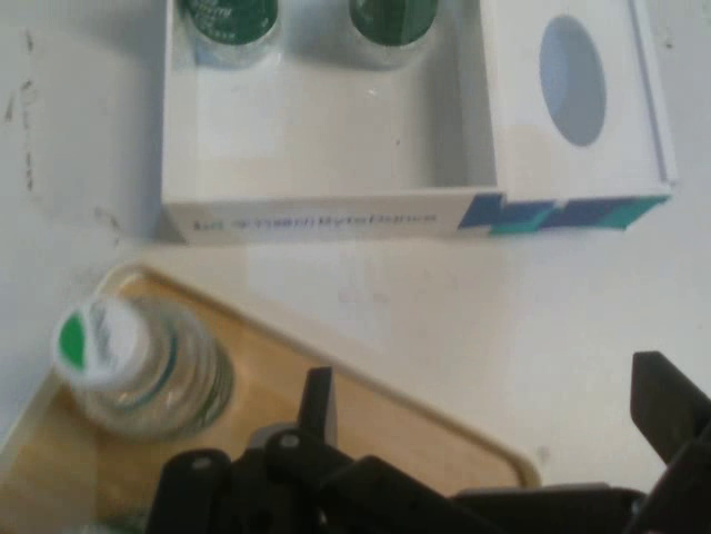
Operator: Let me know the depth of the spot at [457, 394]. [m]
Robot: That's 0.436 m.
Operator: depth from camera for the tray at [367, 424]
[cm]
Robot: Approximately 42.4 cm.
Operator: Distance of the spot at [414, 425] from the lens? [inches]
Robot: It's about 16.7 in away.
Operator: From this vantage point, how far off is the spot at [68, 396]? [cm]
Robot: The spot at [68, 396] sits about 41.9 cm away.
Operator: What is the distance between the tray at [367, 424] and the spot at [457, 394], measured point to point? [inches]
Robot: roughly 2.4 in
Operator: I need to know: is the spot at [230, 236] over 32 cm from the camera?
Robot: Yes
